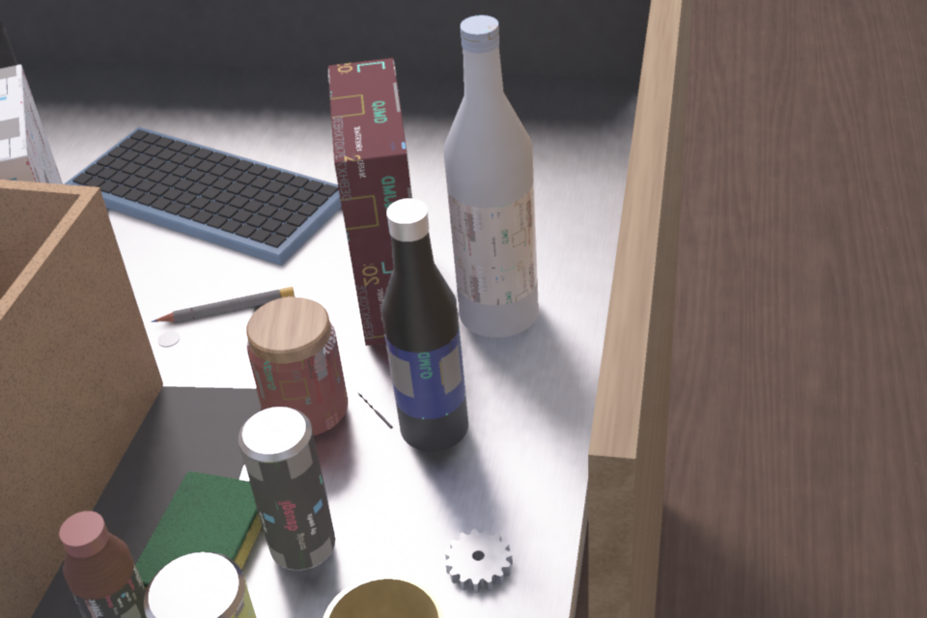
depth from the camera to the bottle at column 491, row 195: 40.2 inches
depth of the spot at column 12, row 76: 44.2 inches
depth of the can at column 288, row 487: 34.5 inches
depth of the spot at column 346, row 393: 41.6 inches
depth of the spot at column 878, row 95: 112.0 inches
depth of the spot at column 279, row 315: 39.9 inches
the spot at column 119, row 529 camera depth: 38.7 inches
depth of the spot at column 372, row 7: 57.2 inches
